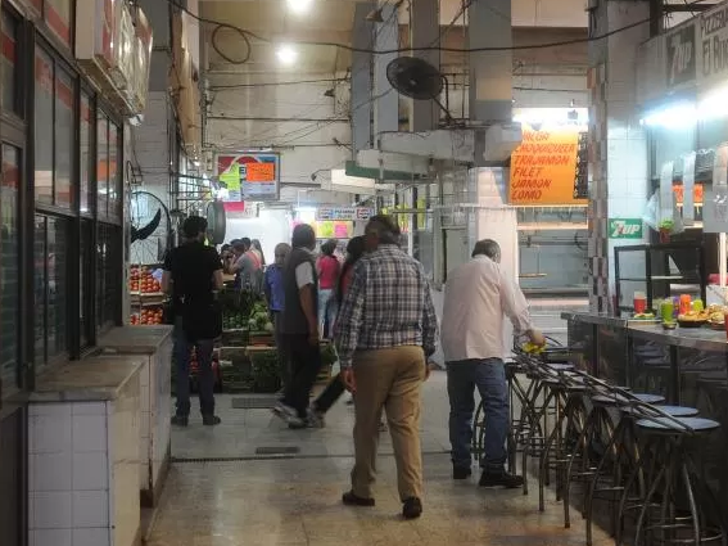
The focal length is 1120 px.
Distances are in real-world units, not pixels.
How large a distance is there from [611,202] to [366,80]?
52.6ft

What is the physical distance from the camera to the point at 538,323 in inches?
736

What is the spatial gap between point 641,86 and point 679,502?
5.00 meters

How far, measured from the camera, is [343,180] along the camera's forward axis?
24.3 meters

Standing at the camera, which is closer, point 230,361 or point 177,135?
point 230,361

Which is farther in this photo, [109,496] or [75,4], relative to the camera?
[75,4]

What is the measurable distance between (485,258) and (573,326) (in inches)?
72.8

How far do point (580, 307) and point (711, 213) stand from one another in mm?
11330

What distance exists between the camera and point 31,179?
201 inches

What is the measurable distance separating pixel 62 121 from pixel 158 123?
29.4ft

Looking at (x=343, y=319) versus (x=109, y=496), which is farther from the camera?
(x=343, y=319)

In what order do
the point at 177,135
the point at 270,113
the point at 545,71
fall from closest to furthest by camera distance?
1. the point at 177,135
2. the point at 545,71
3. the point at 270,113

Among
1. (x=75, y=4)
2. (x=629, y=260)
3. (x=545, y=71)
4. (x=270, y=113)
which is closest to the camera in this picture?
(x=75, y=4)

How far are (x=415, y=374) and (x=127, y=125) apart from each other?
12.8ft

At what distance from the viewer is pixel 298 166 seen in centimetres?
3170

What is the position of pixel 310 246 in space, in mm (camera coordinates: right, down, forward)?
(-531, -269, 11203)

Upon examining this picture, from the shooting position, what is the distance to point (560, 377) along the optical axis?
23.7ft

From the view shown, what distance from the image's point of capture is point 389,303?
741 centimetres

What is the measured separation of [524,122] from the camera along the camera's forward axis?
1518 centimetres

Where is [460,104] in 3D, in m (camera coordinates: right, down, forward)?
(1.82, -3.17, 21.03)

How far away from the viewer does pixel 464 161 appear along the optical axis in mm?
16157

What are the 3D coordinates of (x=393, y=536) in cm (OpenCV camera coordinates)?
(18, 160, 692)

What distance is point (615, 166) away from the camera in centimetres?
1090
